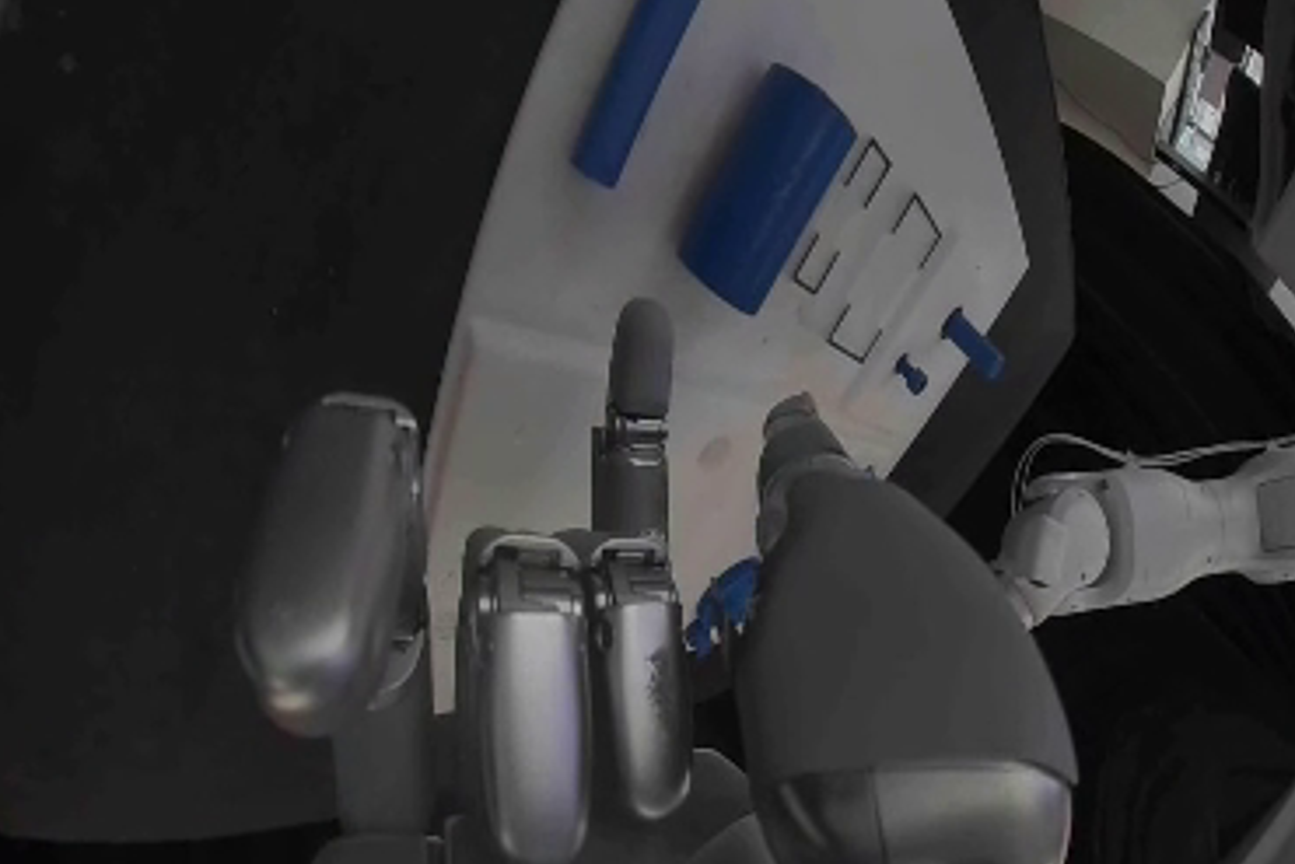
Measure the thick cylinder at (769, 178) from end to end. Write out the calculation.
Actual size ≈ 6.0 cm
Edges: (707, 288), (821, 88)
Size in pixels = √((821 − 707)² + (288 − 88)²) = 230 px
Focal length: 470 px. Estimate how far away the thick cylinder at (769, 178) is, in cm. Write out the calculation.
Depth = focal length × actual size ÷ size in pixels = 470 × 6.0 ÷ 230 = 12.3 cm
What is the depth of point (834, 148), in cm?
12.2
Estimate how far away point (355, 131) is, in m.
0.088
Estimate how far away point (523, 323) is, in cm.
14.2
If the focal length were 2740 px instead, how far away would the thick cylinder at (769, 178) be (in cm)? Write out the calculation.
Depth = focal length × actual size ÷ size in pixels = 2740 × 6.0 ÷ 230 = 71.5 cm
